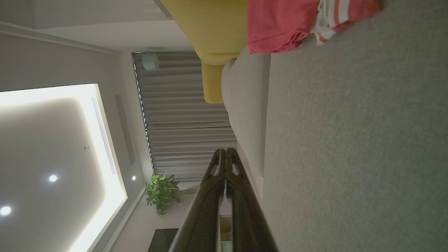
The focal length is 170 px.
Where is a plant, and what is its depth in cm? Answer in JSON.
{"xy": [161, 190], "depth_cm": 333.4}
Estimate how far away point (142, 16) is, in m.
1.492
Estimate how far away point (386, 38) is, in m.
0.106
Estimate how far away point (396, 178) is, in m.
0.105
